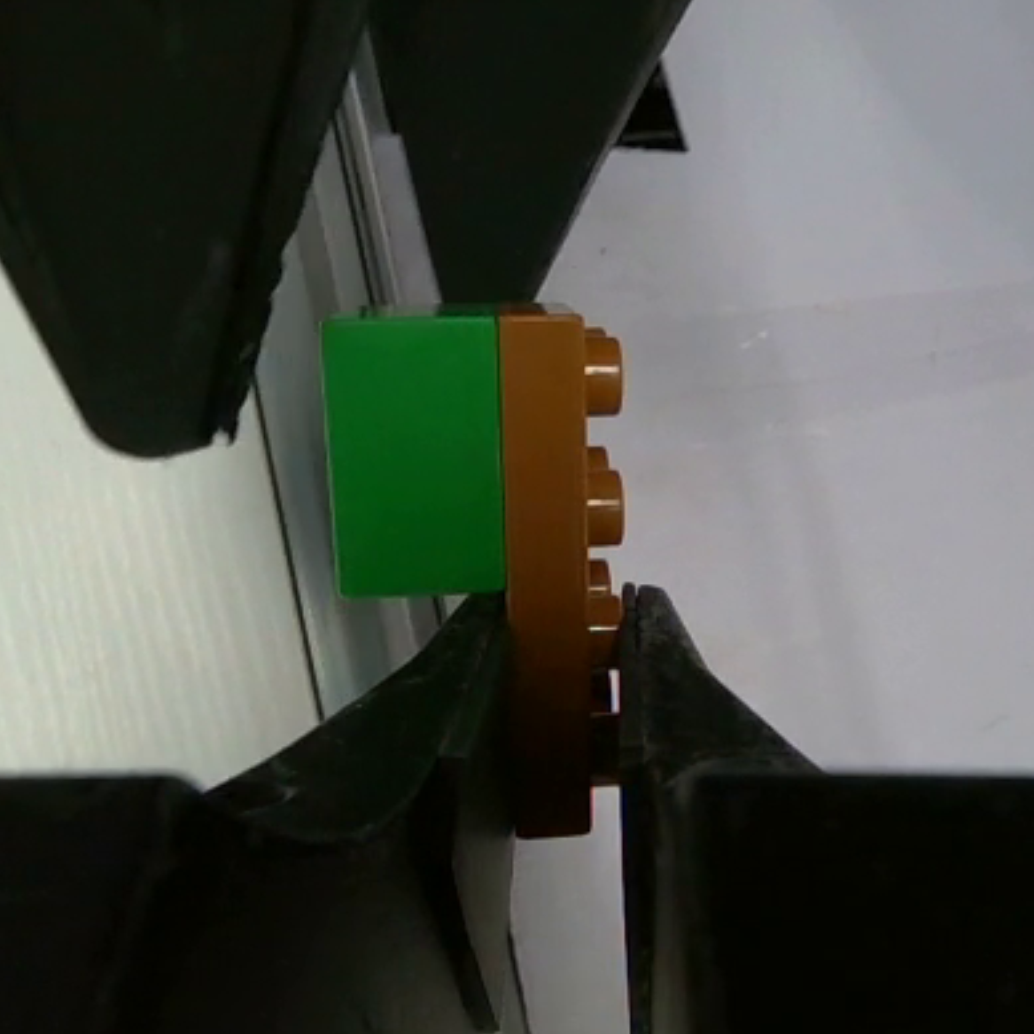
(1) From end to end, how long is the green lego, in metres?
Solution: approx. 0.03 m
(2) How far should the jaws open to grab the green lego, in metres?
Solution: approx. 0.02 m
